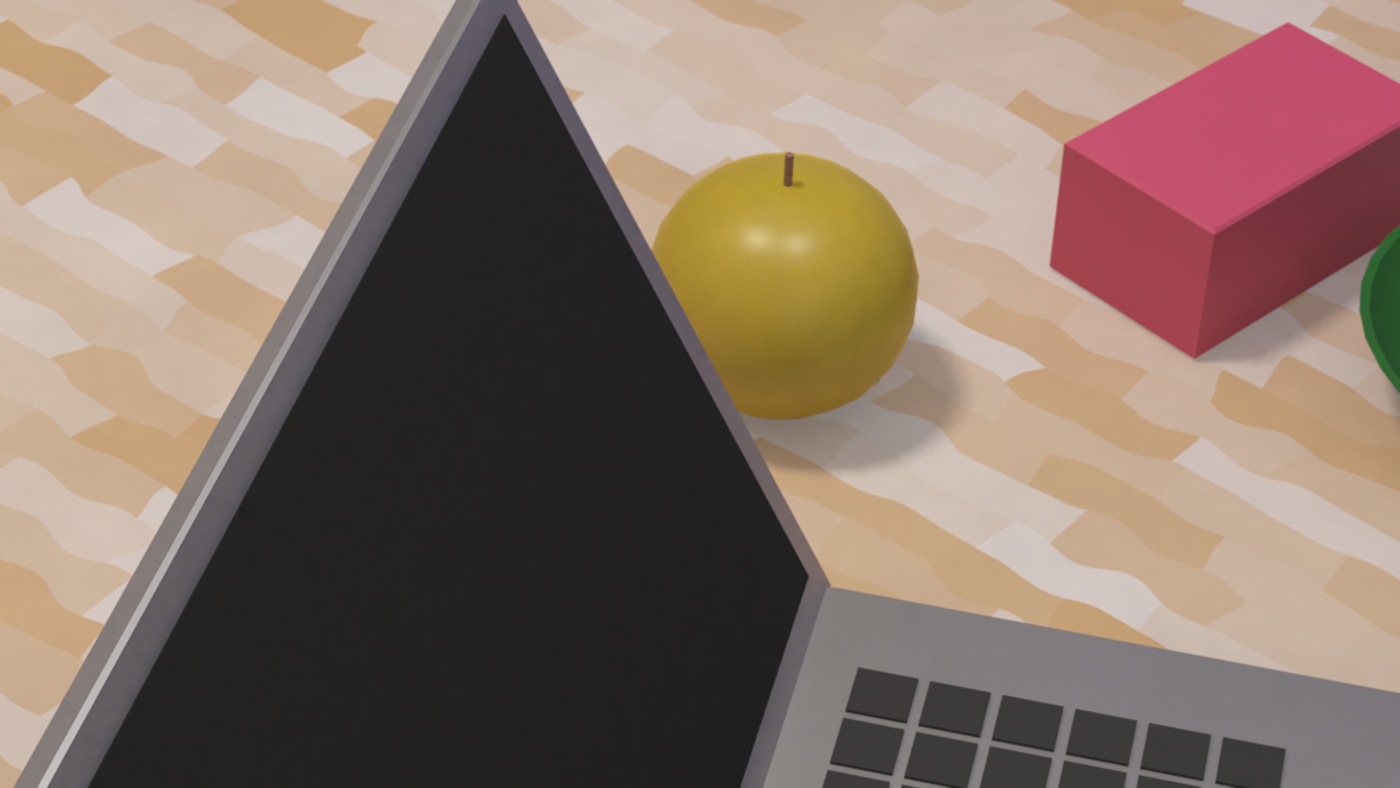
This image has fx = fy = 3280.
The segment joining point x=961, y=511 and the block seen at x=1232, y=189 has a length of 13.0 cm.
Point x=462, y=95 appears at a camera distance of 75.1 cm.
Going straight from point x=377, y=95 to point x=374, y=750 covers 43.9 cm.
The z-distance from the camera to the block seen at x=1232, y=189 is 95.8 cm.
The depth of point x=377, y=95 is 106.8 cm.
